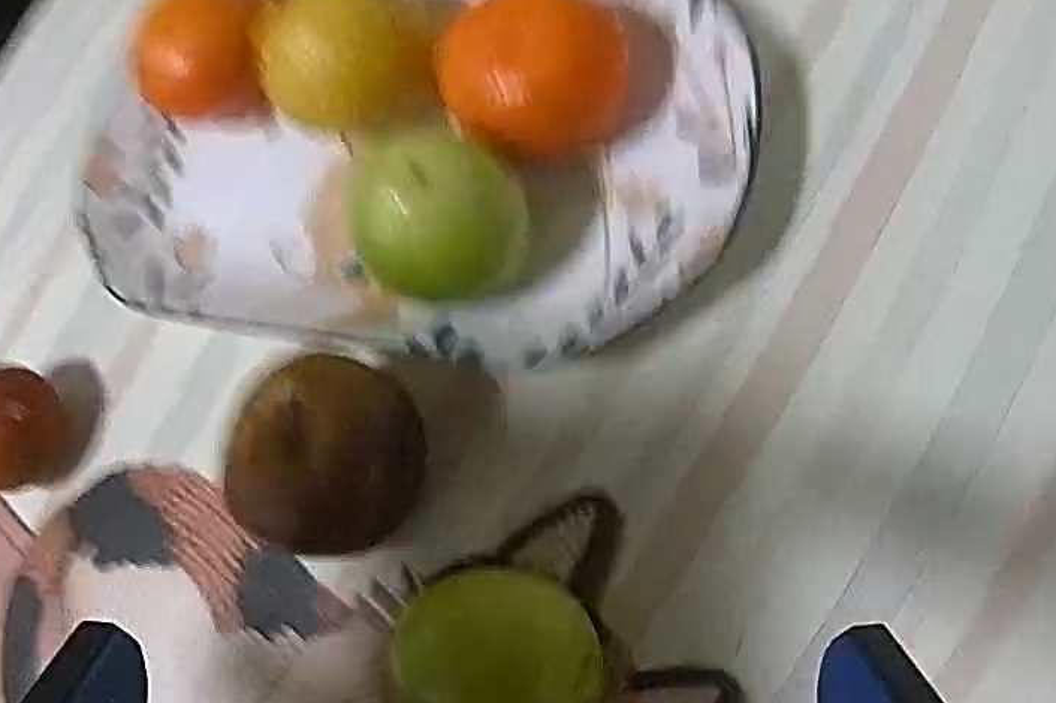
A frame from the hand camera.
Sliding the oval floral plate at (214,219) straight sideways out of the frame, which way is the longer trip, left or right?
right
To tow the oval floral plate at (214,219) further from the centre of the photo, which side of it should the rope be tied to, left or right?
left
